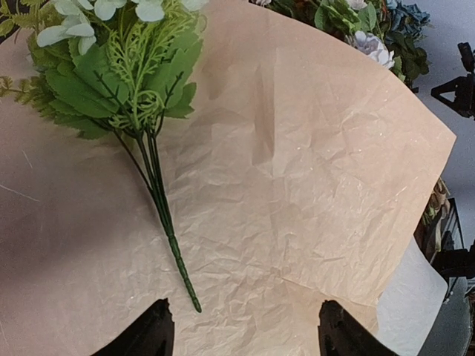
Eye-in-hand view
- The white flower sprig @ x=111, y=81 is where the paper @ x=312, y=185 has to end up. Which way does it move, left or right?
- Left
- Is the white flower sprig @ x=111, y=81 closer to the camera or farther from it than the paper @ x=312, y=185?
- Closer
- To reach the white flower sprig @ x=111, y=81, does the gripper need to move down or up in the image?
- Up
